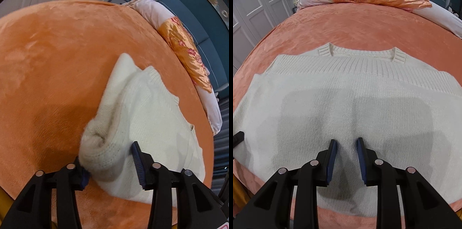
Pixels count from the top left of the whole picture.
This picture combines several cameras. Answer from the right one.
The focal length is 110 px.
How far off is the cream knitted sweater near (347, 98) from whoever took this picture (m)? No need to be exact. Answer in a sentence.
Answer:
From the lens, the cream knitted sweater near (347, 98) is about 0.13 metres away.
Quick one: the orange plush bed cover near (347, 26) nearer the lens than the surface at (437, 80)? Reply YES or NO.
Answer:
NO
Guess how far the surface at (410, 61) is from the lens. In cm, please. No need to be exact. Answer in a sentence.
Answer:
Relative to the camera, the surface at (410, 61) sits at a depth of 16 centimetres.
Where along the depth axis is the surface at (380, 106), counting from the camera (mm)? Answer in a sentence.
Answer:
In camera coordinates, the surface at (380, 106) has a depth of 119 millimetres.
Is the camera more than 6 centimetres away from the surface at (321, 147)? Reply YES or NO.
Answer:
YES
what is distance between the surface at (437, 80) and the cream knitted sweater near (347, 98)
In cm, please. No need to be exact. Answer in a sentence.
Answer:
In the real scene, the surface at (437, 80) and the cream knitted sweater near (347, 98) are separated by 16 centimetres, point to point.
